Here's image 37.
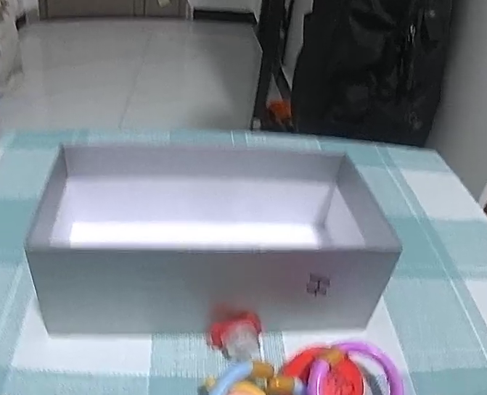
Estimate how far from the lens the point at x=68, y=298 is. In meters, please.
~0.198 m
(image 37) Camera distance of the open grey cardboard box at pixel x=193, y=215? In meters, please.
~0.297 m
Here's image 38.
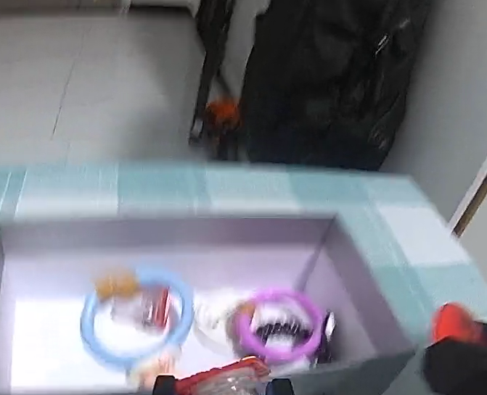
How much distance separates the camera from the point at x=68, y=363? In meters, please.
~0.201 m
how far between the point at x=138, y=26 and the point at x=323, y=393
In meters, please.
~2.241 m
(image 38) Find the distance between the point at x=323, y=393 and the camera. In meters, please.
~0.172 m
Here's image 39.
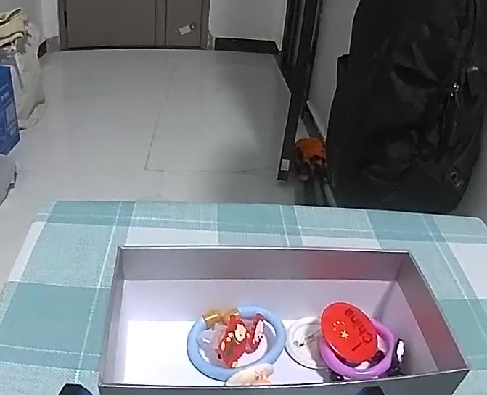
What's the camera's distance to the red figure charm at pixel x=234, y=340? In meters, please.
~0.245 m
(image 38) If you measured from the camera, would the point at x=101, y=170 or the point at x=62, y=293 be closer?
the point at x=62, y=293
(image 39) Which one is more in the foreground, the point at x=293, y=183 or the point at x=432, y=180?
the point at x=432, y=180
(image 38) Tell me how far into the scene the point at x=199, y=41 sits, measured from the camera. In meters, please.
~2.057 m
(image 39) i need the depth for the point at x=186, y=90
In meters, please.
~1.875 m
